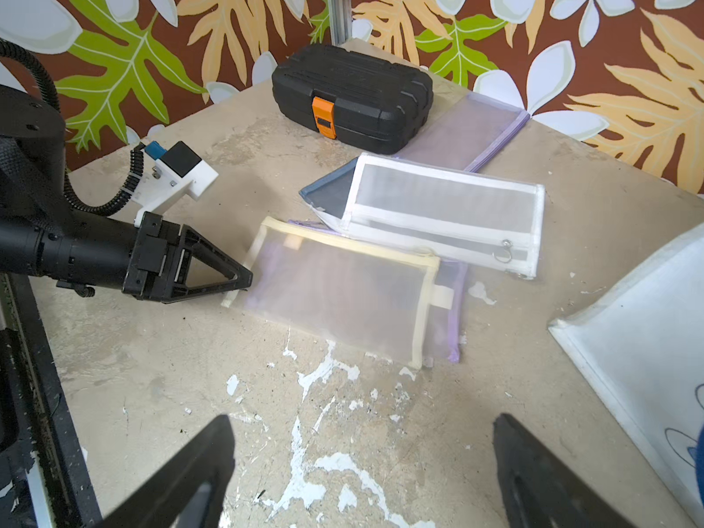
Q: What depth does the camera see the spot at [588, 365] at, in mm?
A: Roughly 268 millimetres.
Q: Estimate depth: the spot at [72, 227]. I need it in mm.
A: Roughly 235 millimetres.
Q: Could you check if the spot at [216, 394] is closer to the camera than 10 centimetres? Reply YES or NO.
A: NO.
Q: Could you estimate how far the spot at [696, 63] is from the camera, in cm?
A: Roughly 33.4 centimetres.
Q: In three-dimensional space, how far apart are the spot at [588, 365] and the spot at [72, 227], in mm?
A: Roughly 450 millimetres.
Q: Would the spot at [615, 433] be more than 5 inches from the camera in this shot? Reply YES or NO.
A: YES.
